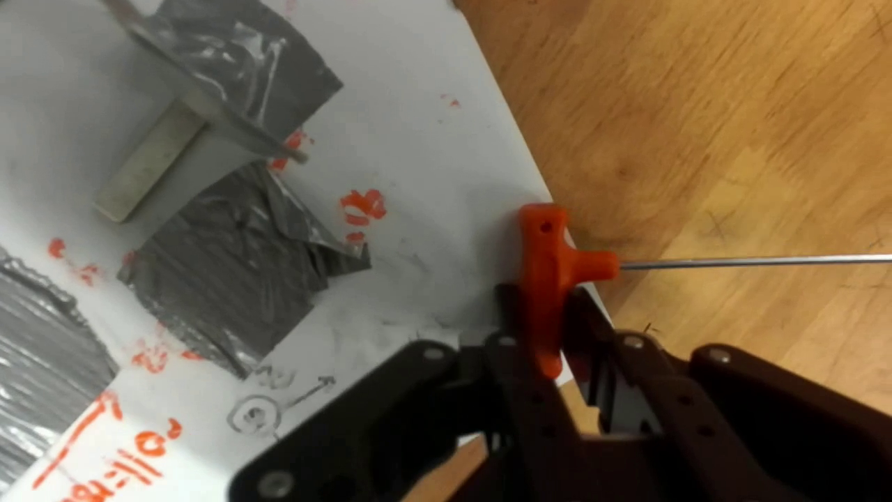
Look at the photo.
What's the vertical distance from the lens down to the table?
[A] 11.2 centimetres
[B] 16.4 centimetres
B
